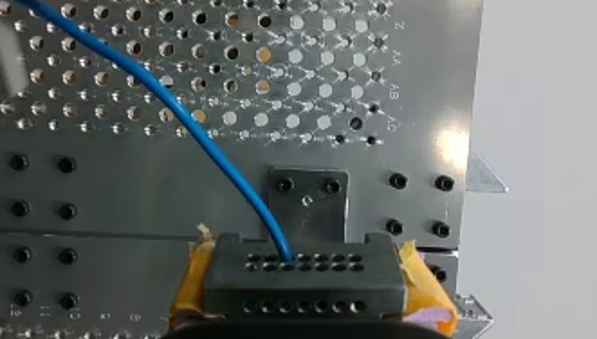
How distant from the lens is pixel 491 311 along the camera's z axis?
0.397m

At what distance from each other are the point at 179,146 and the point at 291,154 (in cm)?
7.1

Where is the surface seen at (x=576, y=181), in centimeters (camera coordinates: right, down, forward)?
(18.9, 0.8, 37.2)

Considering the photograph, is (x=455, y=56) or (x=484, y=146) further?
(x=484, y=146)

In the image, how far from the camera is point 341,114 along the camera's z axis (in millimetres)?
343

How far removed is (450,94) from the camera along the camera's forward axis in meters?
0.342

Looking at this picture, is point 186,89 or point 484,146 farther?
point 484,146

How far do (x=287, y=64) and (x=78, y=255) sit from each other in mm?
184

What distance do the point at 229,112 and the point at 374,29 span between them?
10.3 cm

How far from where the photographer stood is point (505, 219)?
37.8 cm

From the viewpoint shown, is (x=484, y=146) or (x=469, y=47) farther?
(x=484, y=146)

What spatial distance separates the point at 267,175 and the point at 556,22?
0.205 m

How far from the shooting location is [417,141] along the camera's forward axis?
13.59 inches

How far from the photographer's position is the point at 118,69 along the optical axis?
34.0 cm

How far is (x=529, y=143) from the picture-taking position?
1.196ft

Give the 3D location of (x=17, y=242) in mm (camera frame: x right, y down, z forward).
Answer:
(-184, 48, 353)

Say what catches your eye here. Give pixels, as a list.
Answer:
- connector [307, 273]

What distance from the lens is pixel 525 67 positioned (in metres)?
0.352
